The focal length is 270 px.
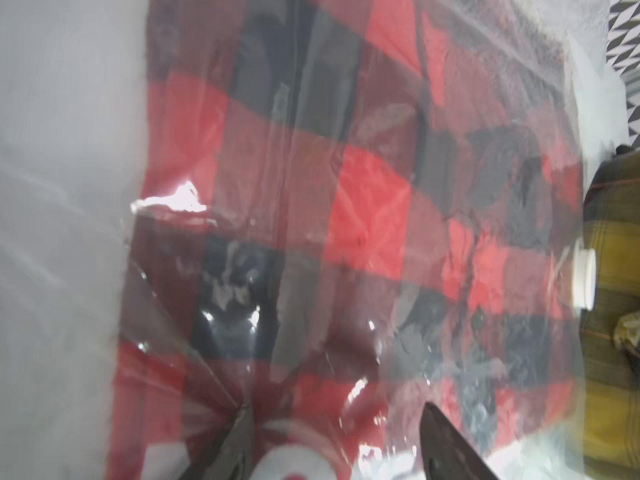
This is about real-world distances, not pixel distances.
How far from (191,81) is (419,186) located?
10.1 centimetres

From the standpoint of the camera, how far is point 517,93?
0.667 ft

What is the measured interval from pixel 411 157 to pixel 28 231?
13.6cm

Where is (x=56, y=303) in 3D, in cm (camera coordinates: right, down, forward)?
(-7.2, 1.6, 7.1)

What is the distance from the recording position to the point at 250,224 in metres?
0.093

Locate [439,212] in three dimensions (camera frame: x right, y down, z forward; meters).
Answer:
(0.060, -0.013, 0.138)

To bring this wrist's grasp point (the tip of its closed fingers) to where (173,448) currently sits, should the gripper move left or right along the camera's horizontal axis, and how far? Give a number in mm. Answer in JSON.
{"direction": "left", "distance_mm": 44}

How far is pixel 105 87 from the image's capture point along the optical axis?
7.5cm

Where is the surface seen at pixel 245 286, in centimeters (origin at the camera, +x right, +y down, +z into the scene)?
(-2.6, 1.5, 9.3)

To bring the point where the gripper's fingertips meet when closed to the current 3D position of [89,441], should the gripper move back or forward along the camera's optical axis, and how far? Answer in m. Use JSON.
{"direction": "back", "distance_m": 0.022}

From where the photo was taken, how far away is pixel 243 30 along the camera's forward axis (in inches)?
3.50

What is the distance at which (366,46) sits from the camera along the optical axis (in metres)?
0.115

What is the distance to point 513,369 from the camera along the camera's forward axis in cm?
18.4

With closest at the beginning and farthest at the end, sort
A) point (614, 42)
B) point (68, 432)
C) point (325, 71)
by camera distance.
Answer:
1. point (68, 432)
2. point (325, 71)
3. point (614, 42)

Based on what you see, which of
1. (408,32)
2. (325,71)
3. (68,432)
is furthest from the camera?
(408,32)

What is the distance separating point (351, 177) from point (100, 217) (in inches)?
3.33

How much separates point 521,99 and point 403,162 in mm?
155

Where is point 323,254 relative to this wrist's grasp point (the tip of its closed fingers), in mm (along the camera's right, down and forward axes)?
(4, -48, 13)

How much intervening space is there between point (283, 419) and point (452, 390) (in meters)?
0.102

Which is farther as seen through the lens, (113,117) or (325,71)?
(325,71)

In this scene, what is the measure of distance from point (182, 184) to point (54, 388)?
6.2cm

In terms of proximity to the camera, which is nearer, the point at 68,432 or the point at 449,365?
the point at 68,432

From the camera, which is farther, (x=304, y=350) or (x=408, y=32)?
(x=408, y=32)

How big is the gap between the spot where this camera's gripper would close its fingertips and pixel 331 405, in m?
0.019

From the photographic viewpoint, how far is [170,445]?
0.080 metres

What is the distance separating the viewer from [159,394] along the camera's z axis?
81 millimetres

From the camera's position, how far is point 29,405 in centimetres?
6.6
